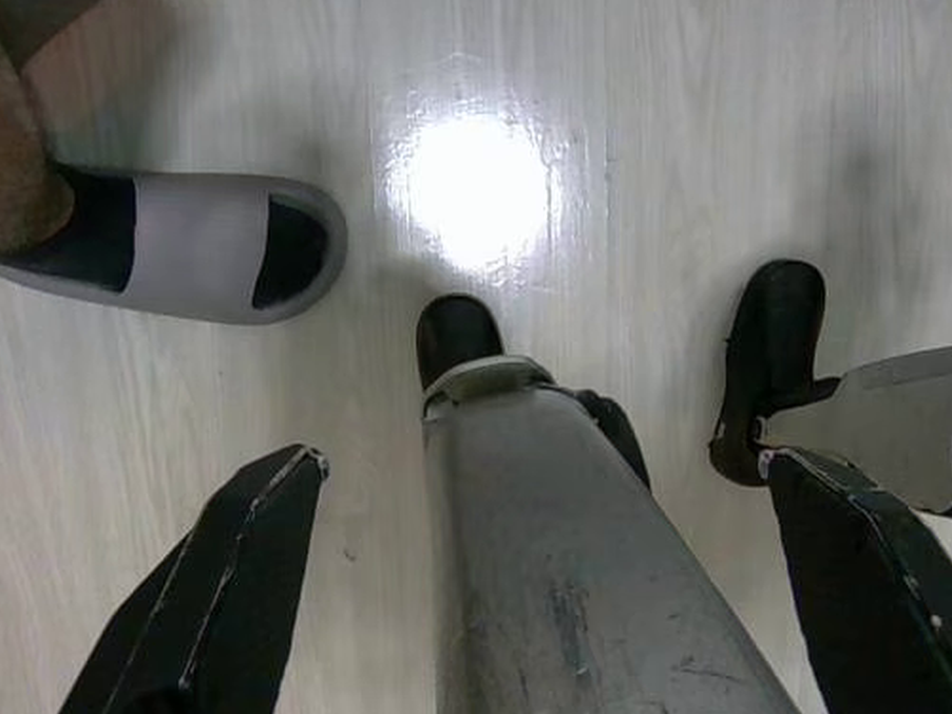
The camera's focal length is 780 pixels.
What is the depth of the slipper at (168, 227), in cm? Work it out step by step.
Real span ~ 9.8 cm
Opposite edges: (164, 312), (172, 175)
Apparent span = sqrt((172 - 164)**2 + (312 - 175)**2) = 137 px
Distance = focal length * real span / apparent span = 780 * 9.8 / 137 = 55.8 cm
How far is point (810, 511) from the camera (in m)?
0.101
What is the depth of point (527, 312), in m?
0.623
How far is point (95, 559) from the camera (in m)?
0.625
